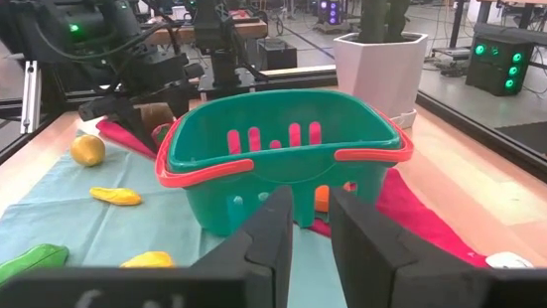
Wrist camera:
The spot at [449, 226] is at a depth of 31.4 centimeters.
The spot at [499, 152] is at a depth of 42.8 centimeters.
The spot at [263, 216] is at a depth of 7.9 centimeters.
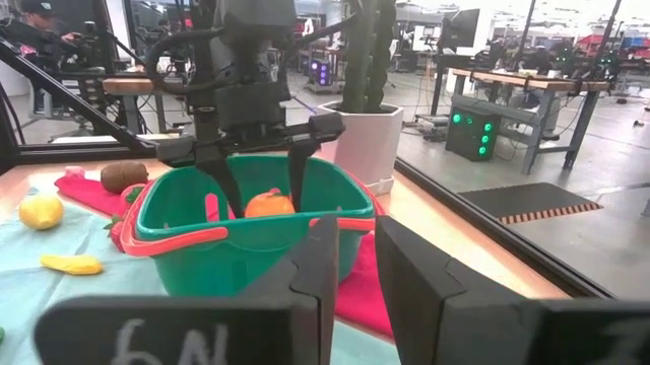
The spot at [498, 56] is at a depth of 303.9 centimeters.
The spot at [366, 205] is at a depth of 33.0 centimeters.
The spot at [518, 101] is at a depth of 316.5 centimeters.
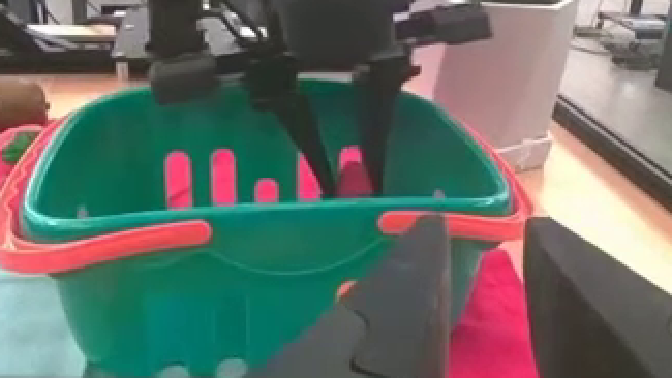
The spot at [476, 343] is at a depth of 35.4 centimeters.
The spot at [226, 317] is at a depth of 30.3 centimeters.
The spot at [646, 222] is at a depth of 47.8 centimeters.
